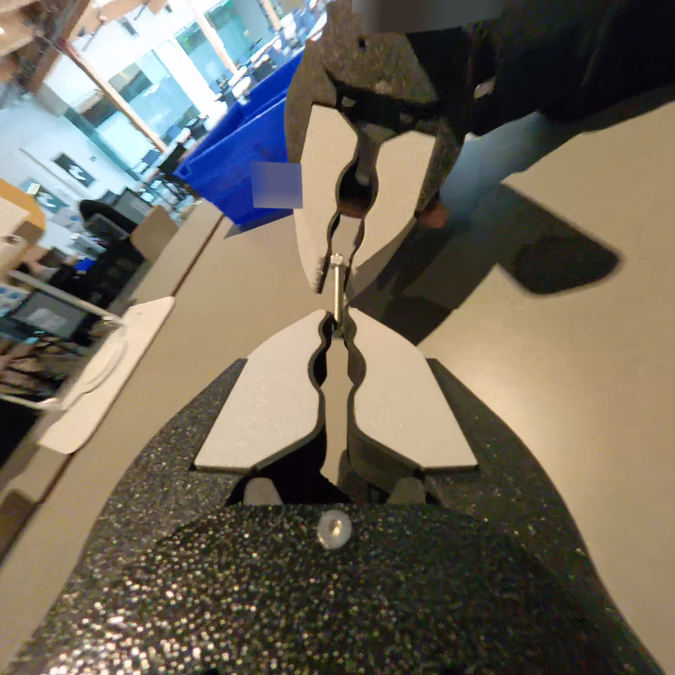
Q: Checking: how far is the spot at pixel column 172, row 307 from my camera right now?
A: The camera is separated from the spot at pixel column 172, row 307 by 0.409 meters.
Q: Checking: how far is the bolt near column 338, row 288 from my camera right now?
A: The camera is separated from the bolt near column 338, row 288 by 0.142 meters.
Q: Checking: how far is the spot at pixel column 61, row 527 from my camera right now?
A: The camera is separated from the spot at pixel column 61, row 527 by 0.259 meters.
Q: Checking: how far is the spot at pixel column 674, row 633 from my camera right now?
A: The camera is separated from the spot at pixel column 674, row 633 by 0.085 meters.
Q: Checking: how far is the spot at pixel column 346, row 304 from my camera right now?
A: The camera is separated from the spot at pixel column 346, row 304 by 0.233 meters.
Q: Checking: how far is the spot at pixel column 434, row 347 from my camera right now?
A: The camera is separated from the spot at pixel column 434, row 347 by 0.174 meters.
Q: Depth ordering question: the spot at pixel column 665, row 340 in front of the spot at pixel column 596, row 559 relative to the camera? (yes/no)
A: No.
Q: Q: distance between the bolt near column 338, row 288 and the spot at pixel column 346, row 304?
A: The distance of the bolt near column 338, row 288 from the spot at pixel column 346, row 304 is about 0.091 meters.
